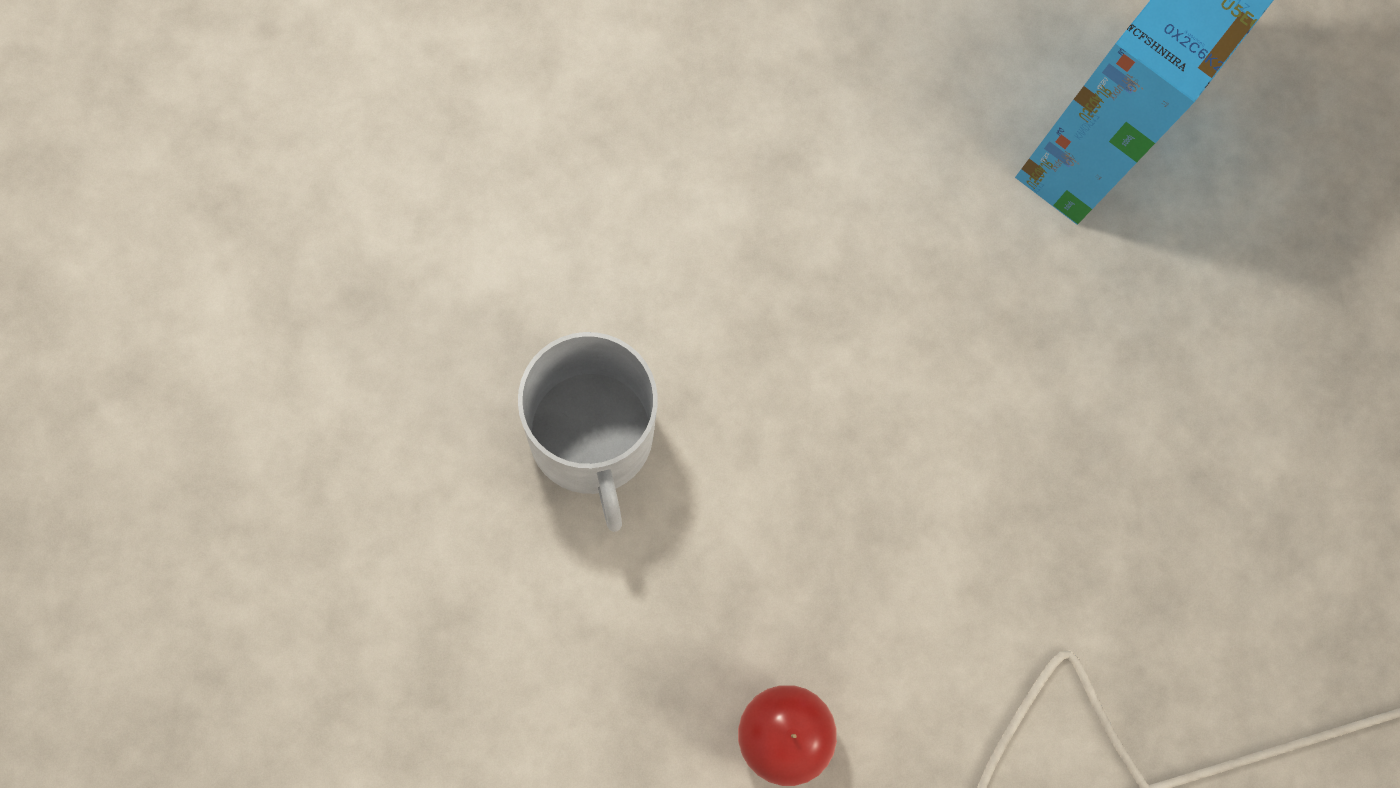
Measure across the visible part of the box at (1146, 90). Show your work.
Real span ~ 6.0 cm
Endpoints: (1105, 58), (1180, 116)
Span in pixels = sqrt((1180 - 1105)**2 + (116 - 58)**2) = 95 px
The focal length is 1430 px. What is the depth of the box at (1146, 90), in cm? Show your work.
Distance = focal length * real span / span in pixels = 1430 * 6.0 / 95 = 90.3 cm
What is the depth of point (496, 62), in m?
1.109
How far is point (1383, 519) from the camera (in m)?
1.072
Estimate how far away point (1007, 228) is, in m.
1.104
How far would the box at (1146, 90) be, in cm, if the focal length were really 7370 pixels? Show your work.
Distance = focal length * real span / span in pixels = 7370 * 6.0 / 95 = 465.5 cm
